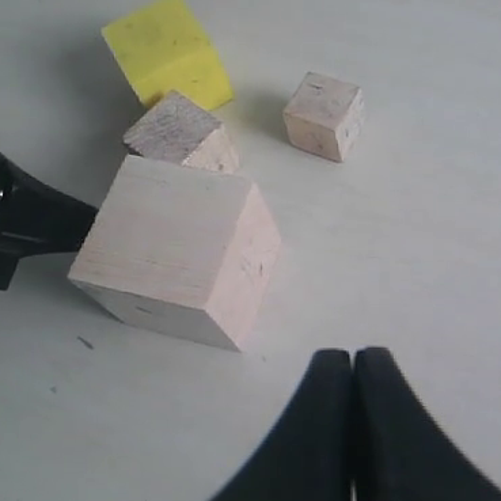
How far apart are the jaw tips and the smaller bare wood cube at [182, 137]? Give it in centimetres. about 32.6 centimetres
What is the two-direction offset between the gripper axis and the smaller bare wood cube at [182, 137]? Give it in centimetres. left by 9.9 centimetres; down by 2.8 centimetres
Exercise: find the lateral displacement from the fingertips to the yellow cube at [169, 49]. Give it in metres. left by 0.116 metres
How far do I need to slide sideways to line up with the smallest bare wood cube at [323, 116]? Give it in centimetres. left by 1.1 centimetres
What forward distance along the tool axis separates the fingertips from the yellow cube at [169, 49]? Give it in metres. about 0.364 metres
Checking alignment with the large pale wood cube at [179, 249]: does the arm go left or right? left
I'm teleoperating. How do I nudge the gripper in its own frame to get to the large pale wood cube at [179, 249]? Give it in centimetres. left by 8.6 centimetres; down by 6.8 centimetres; forward by 22.6 centimetres
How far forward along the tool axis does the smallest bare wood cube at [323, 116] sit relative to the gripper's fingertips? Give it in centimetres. about 33.0 centimetres
